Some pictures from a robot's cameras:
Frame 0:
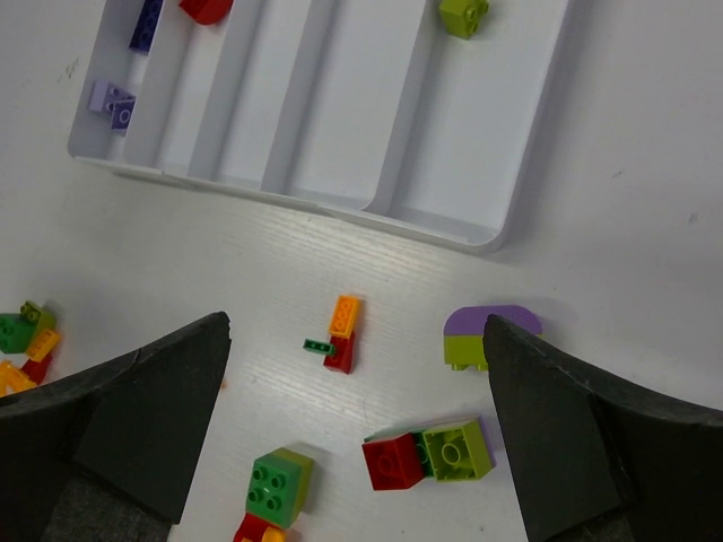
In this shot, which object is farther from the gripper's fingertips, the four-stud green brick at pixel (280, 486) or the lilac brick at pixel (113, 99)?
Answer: lilac brick
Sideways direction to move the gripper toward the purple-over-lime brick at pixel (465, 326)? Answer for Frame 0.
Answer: right
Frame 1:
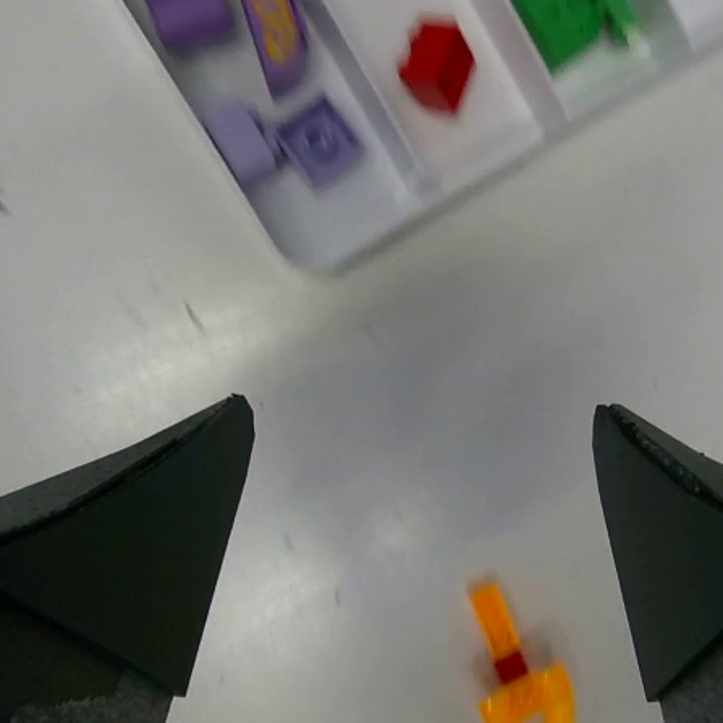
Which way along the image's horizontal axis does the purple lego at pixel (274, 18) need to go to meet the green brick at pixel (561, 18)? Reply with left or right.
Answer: right
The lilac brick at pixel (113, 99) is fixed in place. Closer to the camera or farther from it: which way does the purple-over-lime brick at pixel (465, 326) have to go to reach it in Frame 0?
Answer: farther
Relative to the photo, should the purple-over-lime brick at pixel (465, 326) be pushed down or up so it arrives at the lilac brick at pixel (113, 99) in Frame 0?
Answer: up
